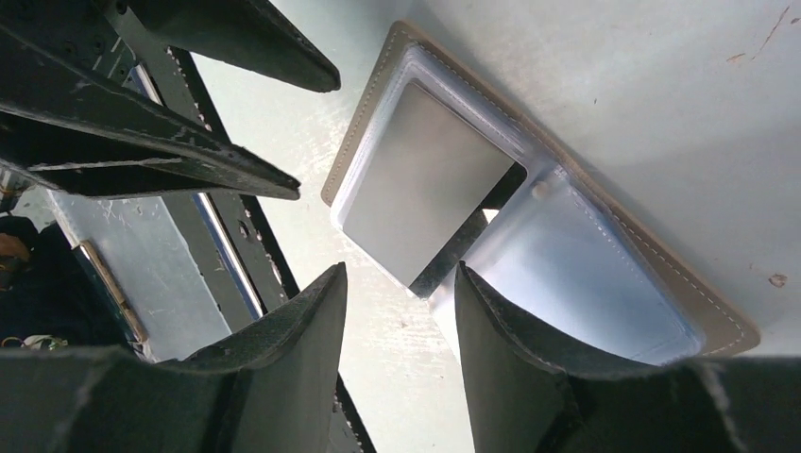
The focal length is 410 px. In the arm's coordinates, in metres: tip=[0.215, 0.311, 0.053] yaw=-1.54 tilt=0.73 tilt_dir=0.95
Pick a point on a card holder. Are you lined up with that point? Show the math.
Card holder: at (457, 186)
Where the gripper would land if it went straight down: (438, 242)
Error right in the image ≈ 0.008 m
Error up in the image ≈ 0.027 m
Image right, in the arm's axes = (cos(yaw), sin(yaw)) = (cos(-1.54), sin(-1.54)) = (0.031, -1.000)
Image up, in the arm's axes = (-sin(yaw), cos(yaw)) = (1.000, 0.031)
Move = error right * image right + error up * image up = 0.008 * (0.031, -1.000) + 0.027 * (1.000, 0.031) = (0.027, -0.007) m
Target = tip + move = (0.215, 0.311) + (0.027, -0.007) = (0.242, 0.304) m
Distance to move = sqrt(0.027^2 + (-0.007)^2) = 0.028 m
Lined up (within 0.02 m)? 0.028 >= 0.02, so no
